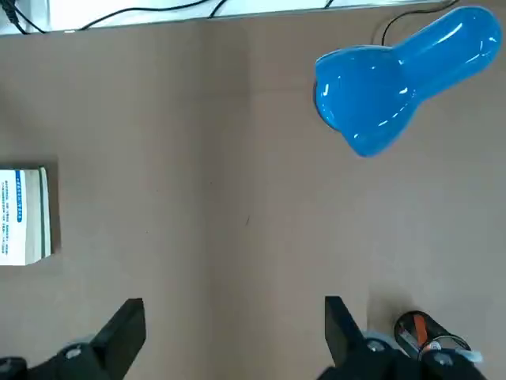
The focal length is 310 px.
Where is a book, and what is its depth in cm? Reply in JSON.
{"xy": [25, 229], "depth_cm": 53.2}
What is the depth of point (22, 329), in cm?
59.5
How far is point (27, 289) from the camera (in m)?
0.591
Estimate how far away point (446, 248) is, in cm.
57.5
